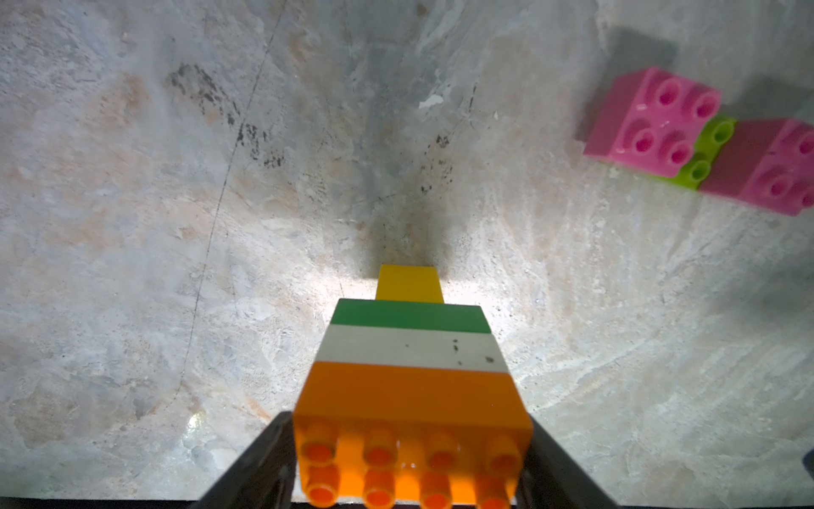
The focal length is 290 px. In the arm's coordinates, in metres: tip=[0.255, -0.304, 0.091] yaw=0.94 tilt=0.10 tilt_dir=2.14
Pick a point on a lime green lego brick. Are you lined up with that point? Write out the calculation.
Lime green lego brick: at (369, 313)
Spot straight below the gripper: (402, 422)
Gap right in the picture ≈ -0.013 m
Gap up in the picture ≈ 0.021 m
Picture right, in the arm's axes = (cos(yaw), sin(yaw)) = (cos(0.94), sin(0.94)) = (0.590, 0.808)
Picture up, in the arm's axes = (-sin(yaw), cos(yaw)) = (-0.808, 0.590)
Move = gap right × picture right + gap up × picture up = -0.013 × (0.590, 0.808) + 0.021 × (-0.808, 0.590) = (-0.025, 0.002) m
New position = tip + move = (0.255, -0.304) + (-0.025, 0.002) = (0.230, -0.302) m
Length of the move = √((-0.025)² + 0.002²) = 0.025 m
Lined up (within 0.02 m)? 0.025 ≥ 0.02, so no
